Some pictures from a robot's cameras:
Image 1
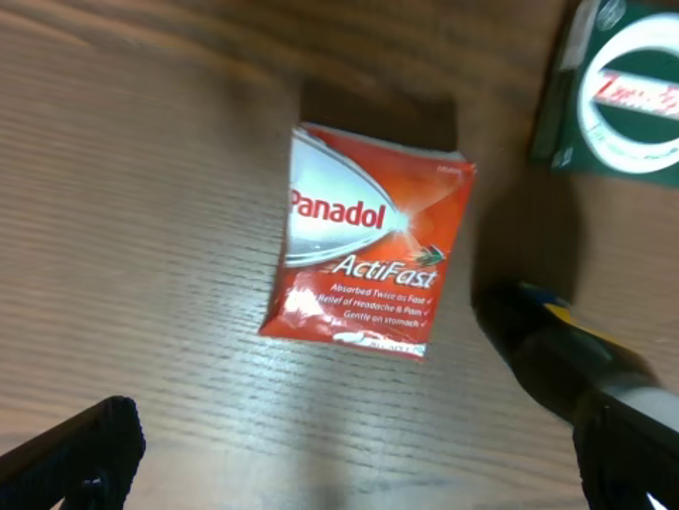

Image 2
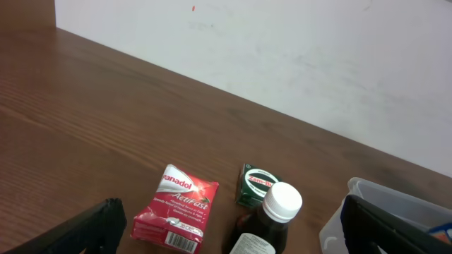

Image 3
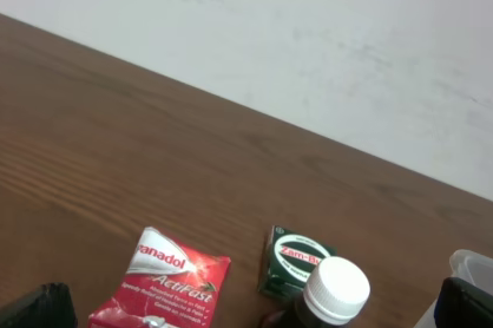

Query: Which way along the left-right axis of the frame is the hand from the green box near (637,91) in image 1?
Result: left
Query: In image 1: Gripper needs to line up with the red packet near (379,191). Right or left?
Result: right
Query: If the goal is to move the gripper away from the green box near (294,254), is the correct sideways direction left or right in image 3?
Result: left
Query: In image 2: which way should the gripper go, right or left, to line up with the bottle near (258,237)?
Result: right
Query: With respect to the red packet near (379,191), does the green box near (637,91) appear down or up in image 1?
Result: up
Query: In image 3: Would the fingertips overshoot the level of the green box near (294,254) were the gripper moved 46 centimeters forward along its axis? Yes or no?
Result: yes
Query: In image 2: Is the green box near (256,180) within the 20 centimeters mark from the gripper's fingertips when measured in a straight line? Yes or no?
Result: no
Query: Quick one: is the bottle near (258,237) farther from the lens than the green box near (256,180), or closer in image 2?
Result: closer
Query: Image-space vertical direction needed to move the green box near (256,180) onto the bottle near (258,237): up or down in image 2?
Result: down
